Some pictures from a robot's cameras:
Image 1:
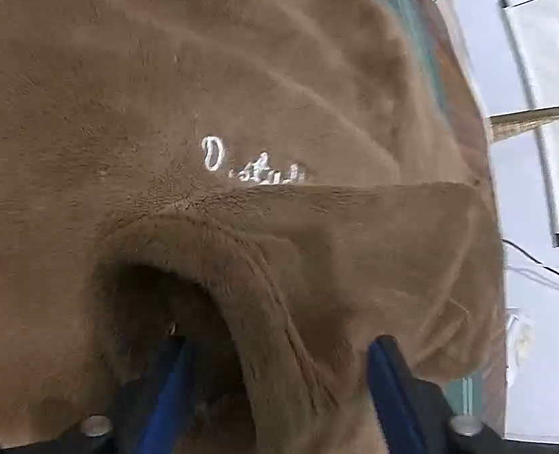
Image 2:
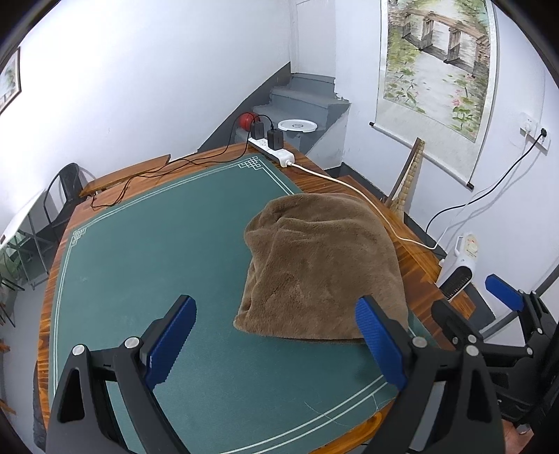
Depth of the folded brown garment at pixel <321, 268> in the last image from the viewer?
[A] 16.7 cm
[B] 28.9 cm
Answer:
[B] 28.9 cm
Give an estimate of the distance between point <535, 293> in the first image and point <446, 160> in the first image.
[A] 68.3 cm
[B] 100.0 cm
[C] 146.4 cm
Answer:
[B] 100.0 cm
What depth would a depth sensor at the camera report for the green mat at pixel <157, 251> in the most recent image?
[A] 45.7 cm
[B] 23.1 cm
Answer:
[A] 45.7 cm
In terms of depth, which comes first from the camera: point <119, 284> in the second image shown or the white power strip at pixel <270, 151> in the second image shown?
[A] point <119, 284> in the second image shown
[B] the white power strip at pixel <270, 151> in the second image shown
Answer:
[A] point <119, 284> in the second image shown
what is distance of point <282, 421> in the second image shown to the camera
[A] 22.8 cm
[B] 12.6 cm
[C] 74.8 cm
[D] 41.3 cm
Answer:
[A] 22.8 cm
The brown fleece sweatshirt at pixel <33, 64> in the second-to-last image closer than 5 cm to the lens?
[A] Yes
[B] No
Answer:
[B] No
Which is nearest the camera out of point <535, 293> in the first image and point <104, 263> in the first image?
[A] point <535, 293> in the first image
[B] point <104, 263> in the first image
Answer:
[B] point <104, 263> in the first image
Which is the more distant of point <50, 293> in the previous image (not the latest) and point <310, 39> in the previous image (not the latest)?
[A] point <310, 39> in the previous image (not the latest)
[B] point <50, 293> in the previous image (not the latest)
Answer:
[A] point <310, 39> in the previous image (not the latest)
